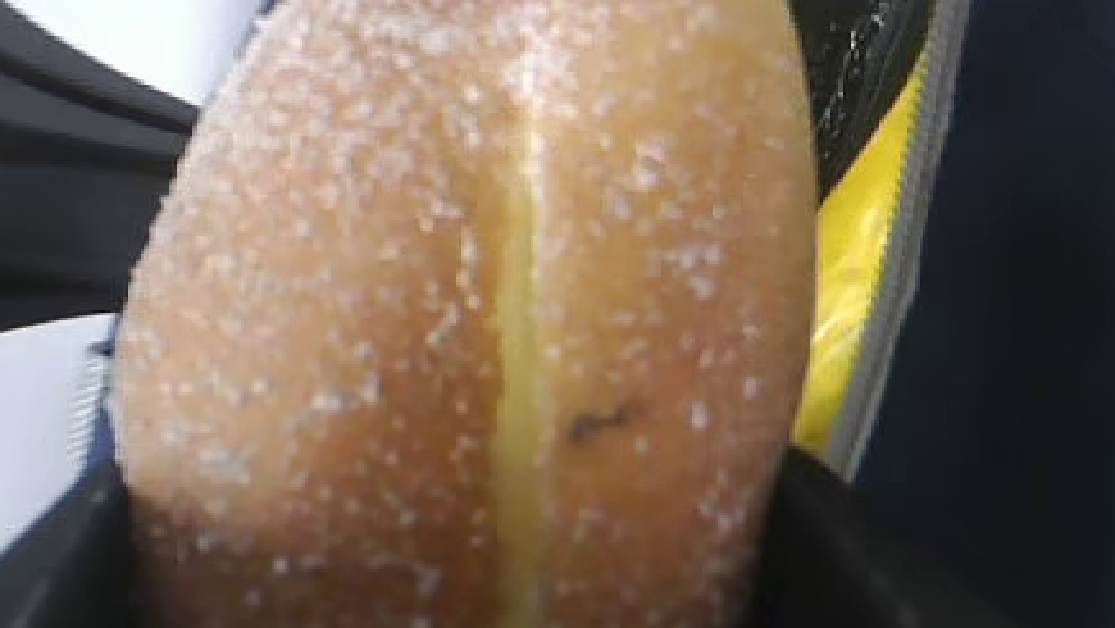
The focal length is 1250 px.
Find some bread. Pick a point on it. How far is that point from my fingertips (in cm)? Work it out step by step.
Where the fingertips would meet: at (450, 534), depth: about 12.1 cm
Bread: at (483, 398), depth: about 9.9 cm
Ahead = object depth - fingertip depth = 9.9 - 12.1 = -2.2 cm
Right of the fingertips: about 0.3 cm
Down from the fingertips: about -1.5 cm
Straight-line distance = sqrt(ahead^2 + right^2 + down^2) = sqrt((-2.2)^2 + 0.3^2 + (-1.5)^2) = 2.7 cm
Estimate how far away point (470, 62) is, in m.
0.105
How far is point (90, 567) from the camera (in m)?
0.096
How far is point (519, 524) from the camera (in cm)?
9.9
